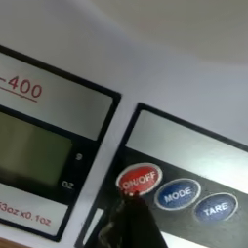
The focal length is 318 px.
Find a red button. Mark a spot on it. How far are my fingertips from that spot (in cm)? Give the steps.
Where the fingertips would meet: pixel (130, 213), depth: about 9.5 cm
Red button: pixel (140, 181), depth: about 10.5 cm
Ahead = object depth - fingertip depth = 10.5 - 9.5 = 1.0 cm
Right of the fingertips: about 0.3 cm
Down from the fingertips: about -0.7 cm
Straight-line distance = sqrt(ahead^2 + right^2 + down^2) = sqrt(1.0^2 + 0.3^2 + (-0.7)^2) = 1.3 cm
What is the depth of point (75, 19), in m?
0.09
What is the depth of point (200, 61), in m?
0.09
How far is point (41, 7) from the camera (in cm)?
9.2
